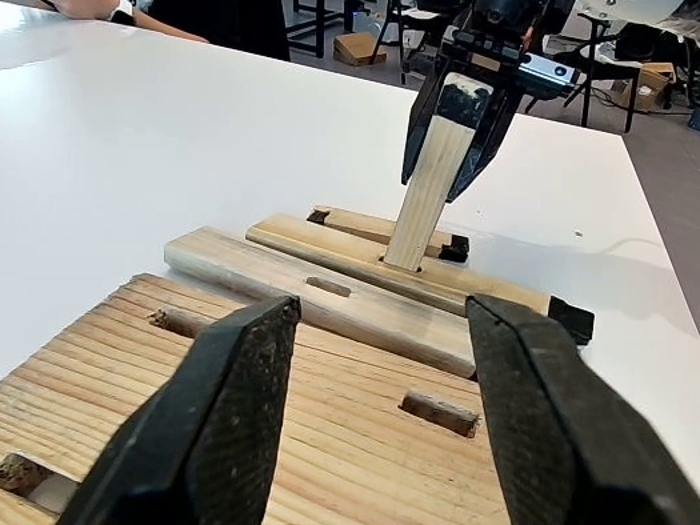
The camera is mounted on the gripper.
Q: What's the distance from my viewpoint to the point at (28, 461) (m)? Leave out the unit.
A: 0.163
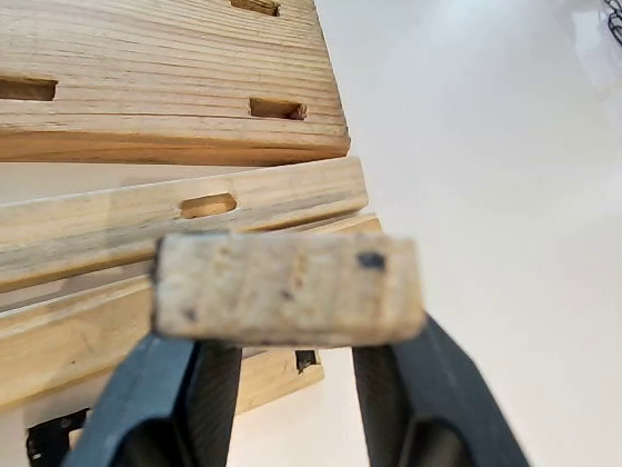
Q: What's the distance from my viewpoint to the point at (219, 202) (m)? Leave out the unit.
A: 0.172
